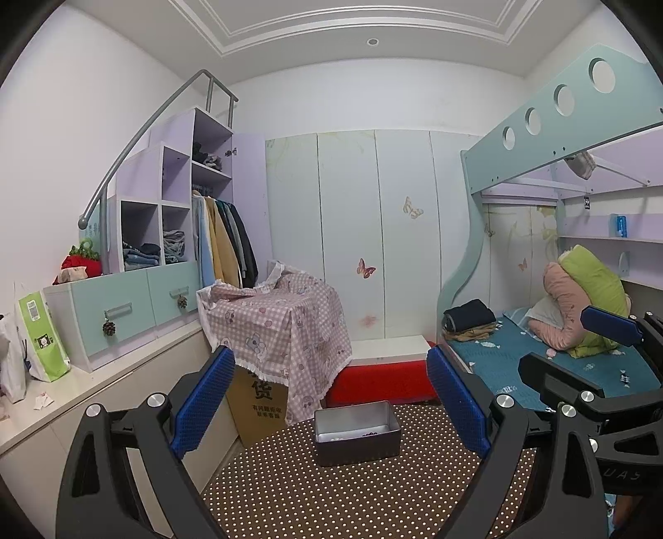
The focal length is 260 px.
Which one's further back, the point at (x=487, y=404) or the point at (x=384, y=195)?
the point at (x=384, y=195)

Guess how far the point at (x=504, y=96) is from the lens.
1.42 meters

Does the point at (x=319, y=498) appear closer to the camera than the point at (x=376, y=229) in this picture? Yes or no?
yes

